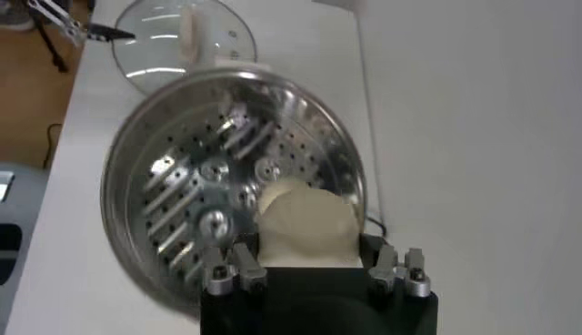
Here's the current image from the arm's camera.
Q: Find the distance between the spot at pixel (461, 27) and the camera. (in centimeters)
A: 46.7 cm from the camera.
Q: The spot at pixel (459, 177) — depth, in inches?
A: Looks like 17.3 in.
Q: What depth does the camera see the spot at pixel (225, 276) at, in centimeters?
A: That's 14.7 cm.
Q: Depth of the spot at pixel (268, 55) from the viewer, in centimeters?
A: About 68.4 cm.
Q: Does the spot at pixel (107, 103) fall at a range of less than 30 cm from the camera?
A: no
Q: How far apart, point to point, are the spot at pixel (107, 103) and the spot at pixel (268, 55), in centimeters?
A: I get 34.4 cm.
